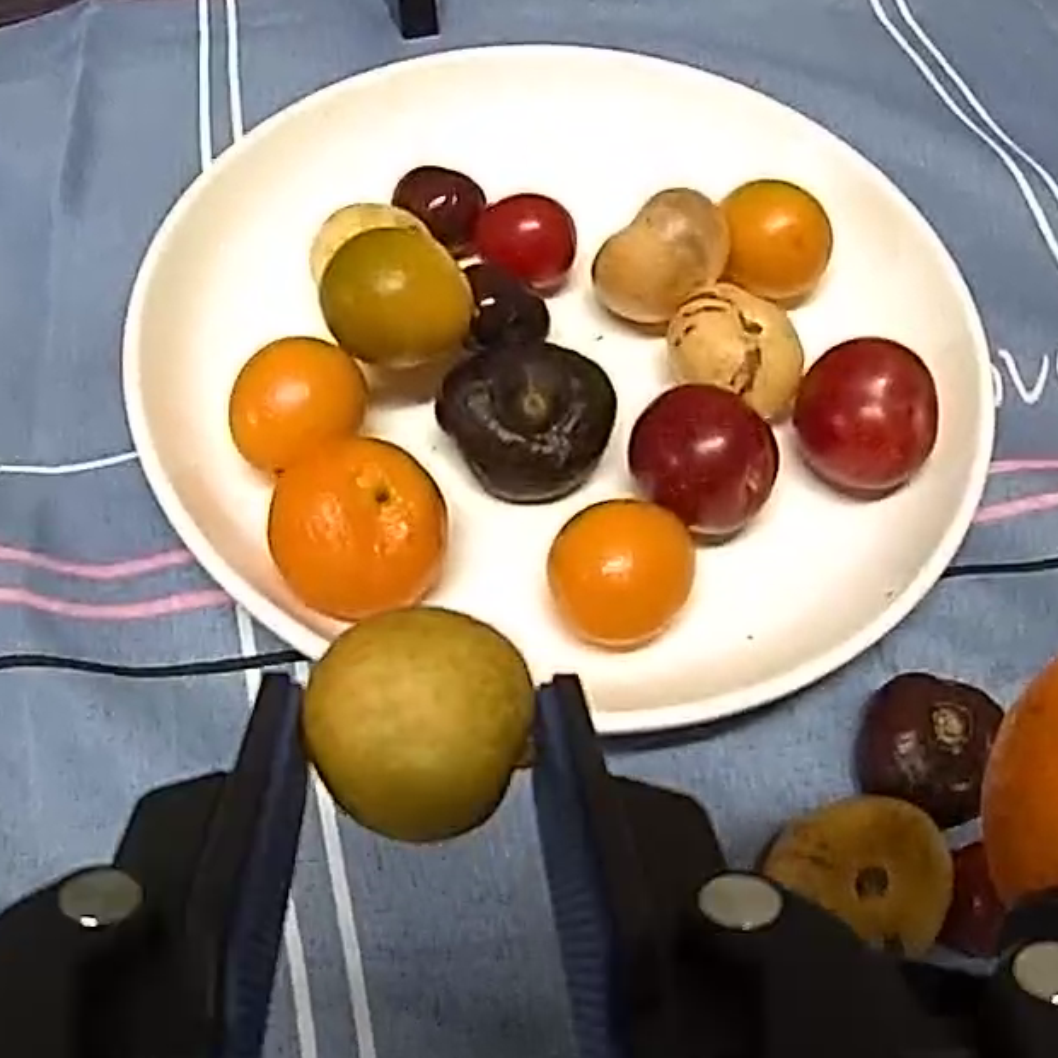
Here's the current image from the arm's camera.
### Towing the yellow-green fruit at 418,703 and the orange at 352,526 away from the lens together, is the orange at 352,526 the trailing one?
no

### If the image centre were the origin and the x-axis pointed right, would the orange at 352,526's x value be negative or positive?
negative

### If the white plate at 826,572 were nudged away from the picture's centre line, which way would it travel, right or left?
right

